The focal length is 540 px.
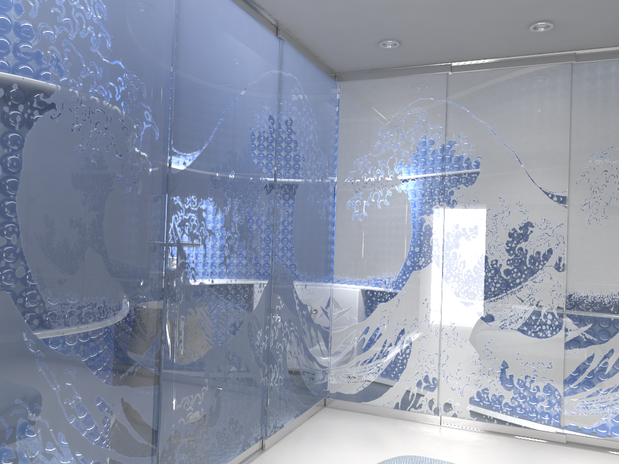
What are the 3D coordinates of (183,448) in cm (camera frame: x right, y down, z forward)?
(-63, 108, 267)

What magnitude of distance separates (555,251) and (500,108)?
1.11 meters

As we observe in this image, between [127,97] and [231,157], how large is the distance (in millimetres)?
822

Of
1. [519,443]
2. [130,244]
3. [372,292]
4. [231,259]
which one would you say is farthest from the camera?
[372,292]

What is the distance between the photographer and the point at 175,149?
2.55 m

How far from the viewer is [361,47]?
3828 millimetres

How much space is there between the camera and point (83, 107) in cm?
206

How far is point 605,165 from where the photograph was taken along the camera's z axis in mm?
3699

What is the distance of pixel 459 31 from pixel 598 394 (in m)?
2.63

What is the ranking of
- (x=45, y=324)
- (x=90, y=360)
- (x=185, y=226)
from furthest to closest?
(x=185, y=226)
(x=90, y=360)
(x=45, y=324)

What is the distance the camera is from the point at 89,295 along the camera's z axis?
2113 mm

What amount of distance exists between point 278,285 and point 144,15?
184cm

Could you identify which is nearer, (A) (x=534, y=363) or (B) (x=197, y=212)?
(B) (x=197, y=212)

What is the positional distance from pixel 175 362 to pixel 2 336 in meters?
0.94

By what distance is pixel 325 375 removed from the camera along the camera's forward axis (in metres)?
4.40

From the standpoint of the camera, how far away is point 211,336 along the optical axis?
2872 millimetres

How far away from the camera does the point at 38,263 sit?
1.89 m

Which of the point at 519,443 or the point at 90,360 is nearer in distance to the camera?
the point at 90,360

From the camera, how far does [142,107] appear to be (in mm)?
2366

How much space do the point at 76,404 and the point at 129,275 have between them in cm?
55

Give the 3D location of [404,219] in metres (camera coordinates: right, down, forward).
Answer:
(0.74, -0.10, 4.18)

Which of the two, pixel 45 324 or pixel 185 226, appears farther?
pixel 185 226

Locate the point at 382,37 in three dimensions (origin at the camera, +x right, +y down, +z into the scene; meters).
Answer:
(0.49, -1.32, 3.64)
